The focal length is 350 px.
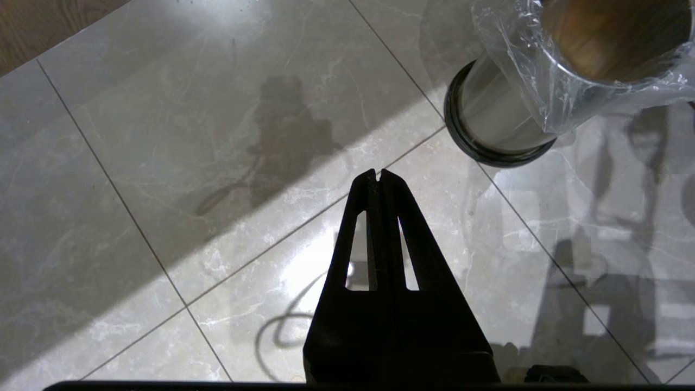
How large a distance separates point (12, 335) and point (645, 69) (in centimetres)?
106.9

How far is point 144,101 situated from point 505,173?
730 millimetres

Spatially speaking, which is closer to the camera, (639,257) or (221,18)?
(639,257)

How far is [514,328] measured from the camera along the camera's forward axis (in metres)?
0.632

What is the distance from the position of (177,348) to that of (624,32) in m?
0.855

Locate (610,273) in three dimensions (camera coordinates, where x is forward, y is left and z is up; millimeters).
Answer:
(648, -482, -132)

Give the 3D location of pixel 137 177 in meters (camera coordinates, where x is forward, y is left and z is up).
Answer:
(0.674, 0.409, 0.048)

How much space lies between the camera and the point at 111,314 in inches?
25.08

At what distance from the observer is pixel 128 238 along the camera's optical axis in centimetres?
65.6

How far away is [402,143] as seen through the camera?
27.26 inches

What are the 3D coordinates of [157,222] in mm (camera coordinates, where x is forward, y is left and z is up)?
(660, 361, -37)

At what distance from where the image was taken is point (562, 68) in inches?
15.04

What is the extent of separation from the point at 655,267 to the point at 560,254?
6.90 inches

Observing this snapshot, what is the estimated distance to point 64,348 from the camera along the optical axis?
63.0cm

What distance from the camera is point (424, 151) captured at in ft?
2.259

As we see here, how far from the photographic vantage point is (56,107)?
2.296 ft

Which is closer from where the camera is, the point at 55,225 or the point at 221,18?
the point at 55,225

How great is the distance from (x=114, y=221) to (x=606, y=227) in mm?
931

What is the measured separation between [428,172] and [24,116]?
81.4 centimetres

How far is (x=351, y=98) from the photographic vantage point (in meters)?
0.707
